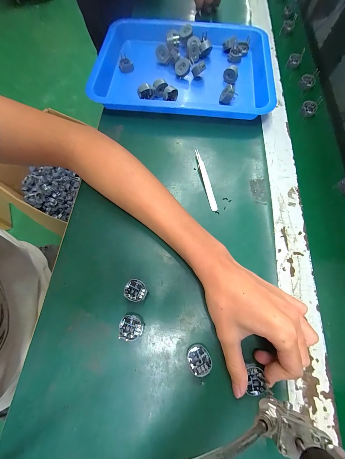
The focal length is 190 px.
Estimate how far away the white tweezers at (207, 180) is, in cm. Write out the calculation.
Edges: (196, 148), (215, 212)
Physical size parallel to the image plane ≈ 10.4 cm
Size in pixels = √((215 − 196)² + (212 − 148)²) = 67 px
Distance = focal length × physical size / size in pixels = 190 × 10.4 / 67 = 29.5 cm
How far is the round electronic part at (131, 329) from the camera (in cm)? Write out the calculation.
Edges: (131, 314), (131, 341)
Physical size parallel to the image plane ≈ 3.1 cm
Size in pixels = 341 − 314 = 27 px
Distance = focal length × physical size / size in pixels = 190 × 3.1 / 27 = 21.8 cm
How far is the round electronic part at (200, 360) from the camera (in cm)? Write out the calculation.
Edges: (198, 343), (198, 377)
Physical size parallel to the image plane ≈ 3.8 cm
Size in pixels = 377 − 343 = 34 px
Distance = focal length × physical size / size in pixels = 190 × 3.8 / 34 = 21.2 cm
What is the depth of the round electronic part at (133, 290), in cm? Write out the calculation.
Edges: (123, 291), (147, 291)
Physical size parallel to the image plane ≈ 3.0 cm
Size in pixels = 147 − 123 = 24 px
Distance = focal length × physical size / size in pixels = 190 × 3.0 / 24 = 23.8 cm
